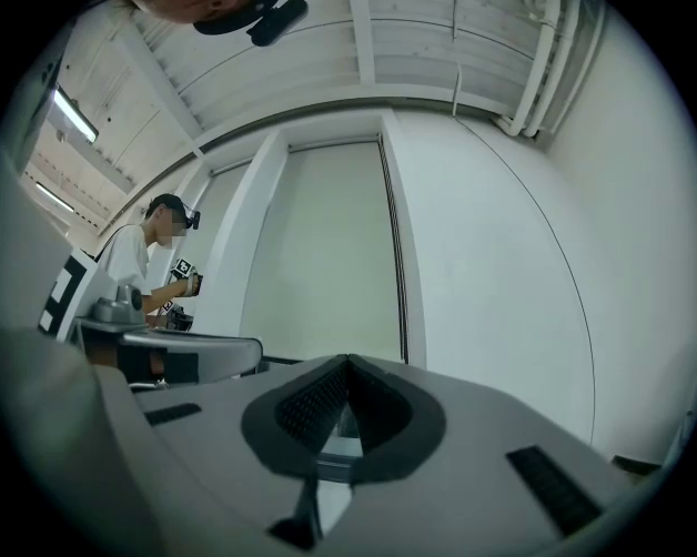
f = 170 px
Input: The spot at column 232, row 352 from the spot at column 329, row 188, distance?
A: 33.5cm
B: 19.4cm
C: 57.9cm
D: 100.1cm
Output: D
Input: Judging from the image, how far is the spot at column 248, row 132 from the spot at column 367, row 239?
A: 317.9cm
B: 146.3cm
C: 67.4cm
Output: B
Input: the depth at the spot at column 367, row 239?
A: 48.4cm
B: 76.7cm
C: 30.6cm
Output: B
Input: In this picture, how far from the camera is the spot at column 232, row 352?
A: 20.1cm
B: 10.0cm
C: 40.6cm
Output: B
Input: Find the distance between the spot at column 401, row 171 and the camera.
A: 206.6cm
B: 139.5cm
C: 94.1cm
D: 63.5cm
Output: D
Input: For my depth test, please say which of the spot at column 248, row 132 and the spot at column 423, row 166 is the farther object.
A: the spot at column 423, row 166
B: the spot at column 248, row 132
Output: B
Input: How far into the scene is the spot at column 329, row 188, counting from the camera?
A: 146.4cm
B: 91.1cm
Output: B
